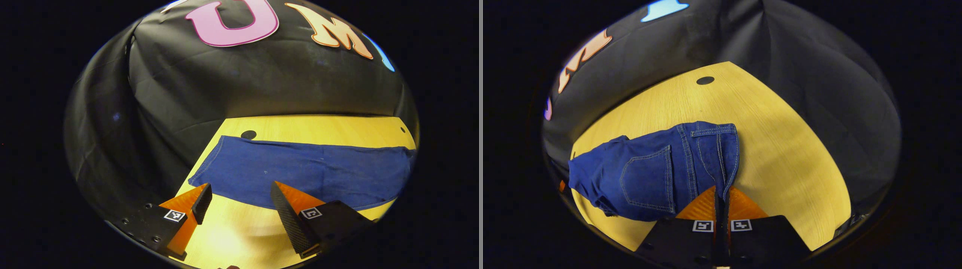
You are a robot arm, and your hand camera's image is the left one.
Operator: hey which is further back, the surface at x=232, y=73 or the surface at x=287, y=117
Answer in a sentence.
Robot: Comparing the surface at x=232, y=73 with the surface at x=287, y=117, the object at greater depth is the surface at x=287, y=117.
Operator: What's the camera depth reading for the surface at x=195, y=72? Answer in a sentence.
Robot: The z-distance from the camera to the surface at x=195, y=72 is 35.6 centimetres.
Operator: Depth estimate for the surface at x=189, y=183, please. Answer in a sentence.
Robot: The image puts the surface at x=189, y=183 at a depth of 27.6 centimetres.
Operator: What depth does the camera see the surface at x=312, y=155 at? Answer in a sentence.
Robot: As far as I can tell, the surface at x=312, y=155 is 23.9 centimetres from the camera.
